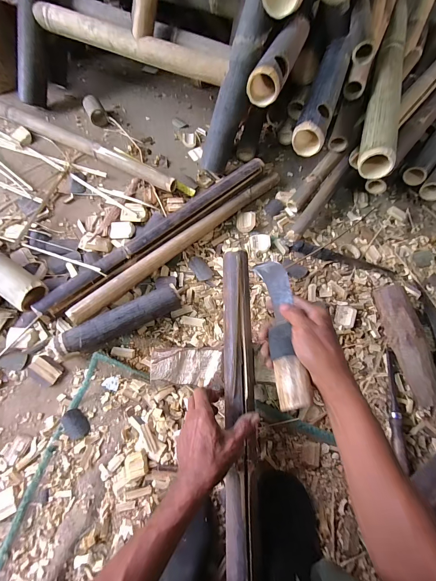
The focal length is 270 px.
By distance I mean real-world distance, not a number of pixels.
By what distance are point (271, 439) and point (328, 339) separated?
0.971 feet

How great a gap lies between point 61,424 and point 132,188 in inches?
23.08

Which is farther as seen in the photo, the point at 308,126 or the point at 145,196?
the point at 145,196

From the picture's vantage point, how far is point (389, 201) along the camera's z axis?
782mm

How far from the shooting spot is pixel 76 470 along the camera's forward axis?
48.4cm

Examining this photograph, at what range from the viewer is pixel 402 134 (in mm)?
721

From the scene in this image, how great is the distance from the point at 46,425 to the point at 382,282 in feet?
2.608

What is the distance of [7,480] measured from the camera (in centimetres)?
47.5

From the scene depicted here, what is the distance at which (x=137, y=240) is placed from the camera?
0.620 m

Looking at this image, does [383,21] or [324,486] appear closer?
[324,486]

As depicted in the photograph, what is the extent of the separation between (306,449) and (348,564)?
0.172 meters

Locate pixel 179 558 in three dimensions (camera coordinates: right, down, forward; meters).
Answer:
(-0.058, 0.408, 0.414)

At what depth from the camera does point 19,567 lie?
42.6cm

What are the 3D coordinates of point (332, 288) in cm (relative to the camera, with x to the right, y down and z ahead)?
(27.6, -0.5, 65.6)

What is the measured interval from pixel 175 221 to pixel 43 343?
15.40 inches

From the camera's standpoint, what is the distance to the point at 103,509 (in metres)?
0.465

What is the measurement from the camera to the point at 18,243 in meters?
0.649

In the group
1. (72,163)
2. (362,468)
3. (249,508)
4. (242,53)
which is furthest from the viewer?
(72,163)

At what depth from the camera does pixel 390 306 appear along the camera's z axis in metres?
0.595

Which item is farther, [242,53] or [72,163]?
[72,163]

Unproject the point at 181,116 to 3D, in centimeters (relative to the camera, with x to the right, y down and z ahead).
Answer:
(-11.8, -56.5, 88.4)

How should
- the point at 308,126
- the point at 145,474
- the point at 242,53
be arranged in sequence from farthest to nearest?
1. the point at 242,53
2. the point at 308,126
3. the point at 145,474

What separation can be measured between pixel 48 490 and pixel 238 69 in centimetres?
93.6
